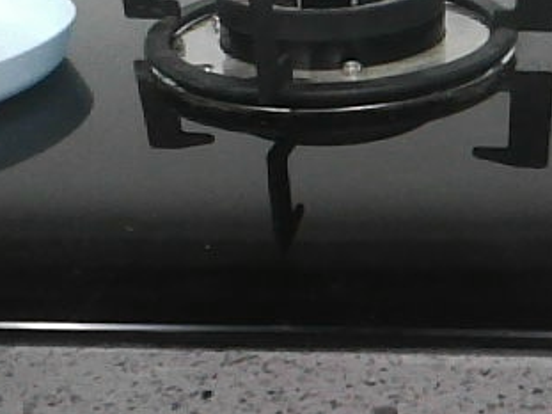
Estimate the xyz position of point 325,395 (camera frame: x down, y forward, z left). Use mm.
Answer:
(47, 214, -12)

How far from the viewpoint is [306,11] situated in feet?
1.254

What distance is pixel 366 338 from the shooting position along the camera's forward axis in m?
0.227

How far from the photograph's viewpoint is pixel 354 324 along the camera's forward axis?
0.230 metres

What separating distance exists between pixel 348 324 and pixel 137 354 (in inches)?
2.26

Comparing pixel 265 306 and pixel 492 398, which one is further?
pixel 265 306

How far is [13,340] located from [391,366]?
4.08 inches

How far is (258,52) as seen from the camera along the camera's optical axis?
35.7 cm

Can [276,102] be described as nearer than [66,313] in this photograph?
No

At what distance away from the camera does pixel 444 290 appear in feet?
0.787

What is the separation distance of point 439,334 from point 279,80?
16.6 centimetres

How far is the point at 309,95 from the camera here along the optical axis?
35.7cm

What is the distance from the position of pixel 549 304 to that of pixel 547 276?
0.014m

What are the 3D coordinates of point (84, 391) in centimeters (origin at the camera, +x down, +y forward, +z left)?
(4.7, 22.5, 4.8)

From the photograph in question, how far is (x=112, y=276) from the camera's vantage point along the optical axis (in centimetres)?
26.3

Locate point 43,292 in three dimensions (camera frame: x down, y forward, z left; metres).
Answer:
(0.025, 0.259, 0.067)

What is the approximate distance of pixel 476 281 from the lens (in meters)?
0.242

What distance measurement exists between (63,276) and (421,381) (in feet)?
0.373

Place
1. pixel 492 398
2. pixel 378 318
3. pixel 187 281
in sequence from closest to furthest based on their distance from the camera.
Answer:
pixel 492 398
pixel 378 318
pixel 187 281

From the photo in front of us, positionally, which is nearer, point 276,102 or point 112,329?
point 112,329

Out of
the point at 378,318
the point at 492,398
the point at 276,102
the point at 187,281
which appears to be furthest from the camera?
the point at 276,102

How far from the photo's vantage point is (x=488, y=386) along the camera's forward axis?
21.1cm

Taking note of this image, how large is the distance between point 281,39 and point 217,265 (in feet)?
0.506
